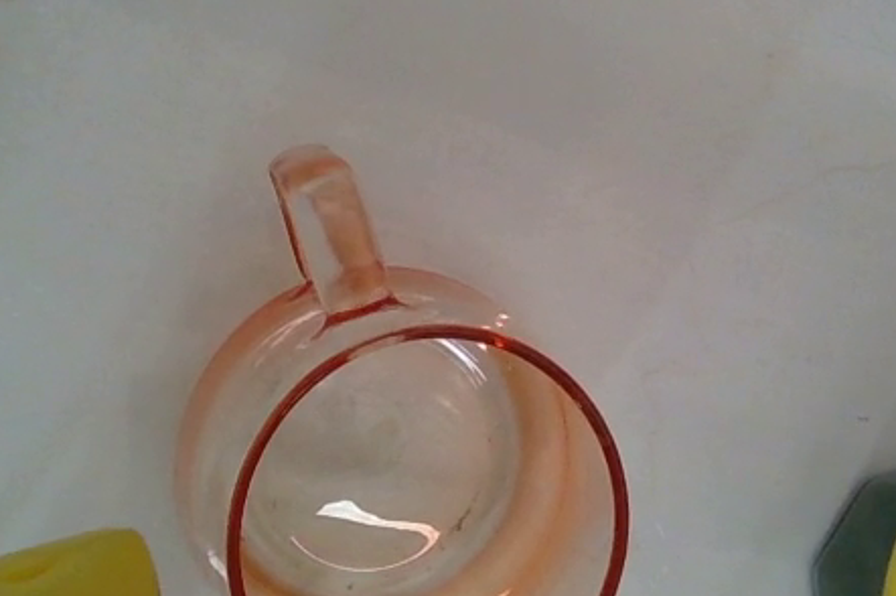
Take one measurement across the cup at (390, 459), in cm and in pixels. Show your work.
Physical size ≈ 13.3 cm
Opposite edges: (195, 391), (626, 541)
Size in the image = √((626 - 195)² + (541 - 391)²) = 456 px
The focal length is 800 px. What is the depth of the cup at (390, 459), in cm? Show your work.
Depth = focal length · physical size / size in the image = 800 · 13.3 / 456 = 23.3 cm
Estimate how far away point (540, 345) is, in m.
0.242
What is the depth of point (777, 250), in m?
0.270
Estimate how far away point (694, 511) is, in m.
0.256
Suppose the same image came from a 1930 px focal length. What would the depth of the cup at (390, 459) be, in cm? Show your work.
Depth = focal length · physical size / size in the image = 1930 · 13.3 / 456 = 56.3 cm
